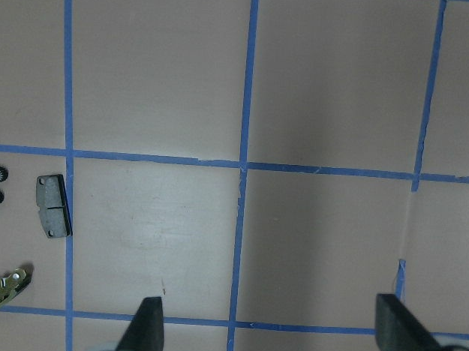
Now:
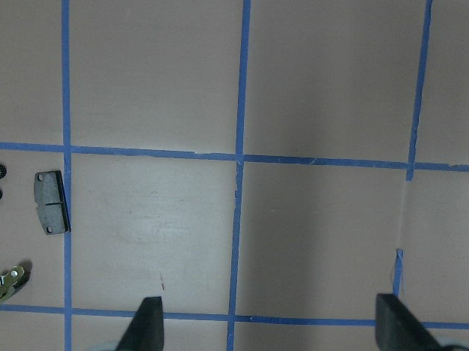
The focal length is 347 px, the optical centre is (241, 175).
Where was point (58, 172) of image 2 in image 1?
[61, 176]
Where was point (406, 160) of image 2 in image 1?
[412, 171]
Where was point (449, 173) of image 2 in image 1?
[455, 185]
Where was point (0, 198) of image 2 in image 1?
[1, 201]
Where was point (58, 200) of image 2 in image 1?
[60, 204]
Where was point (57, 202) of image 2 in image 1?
[59, 206]
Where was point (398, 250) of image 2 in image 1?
[400, 260]
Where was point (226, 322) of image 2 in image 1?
[226, 328]
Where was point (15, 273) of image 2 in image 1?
[17, 276]
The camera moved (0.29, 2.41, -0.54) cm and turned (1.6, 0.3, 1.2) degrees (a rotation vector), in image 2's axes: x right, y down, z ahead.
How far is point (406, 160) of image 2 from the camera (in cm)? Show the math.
Match in image 1: (412, 171)
Lens distortion: small
Without the rotation = (412, 171) rotated by (-1.6, -0.3, -1.2) degrees = (410, 177)
Disparity in y = 177 − 160 = 17 px
Pixels from centre = 177 − 175 = 2 px
Depth = (focal length × move down − pixels from centre × move ahead) / disparity = (347 × 2.41 − 2 × (-0.54)) / 17 = (836.27 − (-1.08)) / 17 = 837.35 / 17 = 49.3 cm
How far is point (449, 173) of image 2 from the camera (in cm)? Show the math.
Match in image 1: (455, 185)
Lens distortion: small
Without the rotation = (455, 185) rotated by (-1.6, -0.3, -1.2) degrees = (453, 190)
Disparity in y = 190 − 173 = 17 px
Pixels from centre = 190 − 175 = 15 px
Depth = (focal length × move down − pixels from centre × move ahead) / disparity = (347 × 2.41 − 15 × (-0.54)) / 17 = (836.27 − (-8.1)) / 17 = 844.37 / 17 = 49.7 cm
